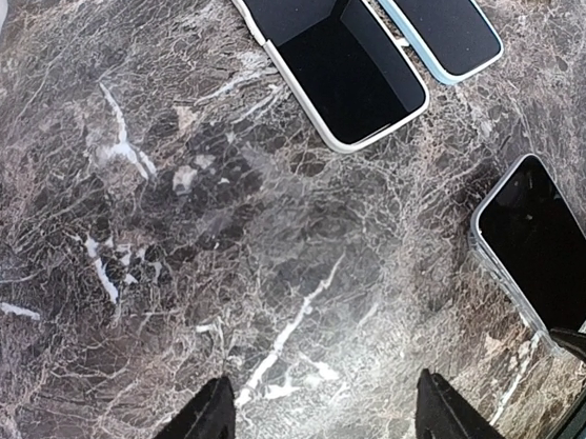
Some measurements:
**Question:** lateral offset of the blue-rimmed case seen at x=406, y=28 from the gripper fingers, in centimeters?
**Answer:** right 5.7 centimetres

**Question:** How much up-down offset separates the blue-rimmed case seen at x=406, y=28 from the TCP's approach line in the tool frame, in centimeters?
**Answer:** up 10.6 centimetres

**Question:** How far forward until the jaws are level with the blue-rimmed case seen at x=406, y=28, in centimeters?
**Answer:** 18.9 centimetres

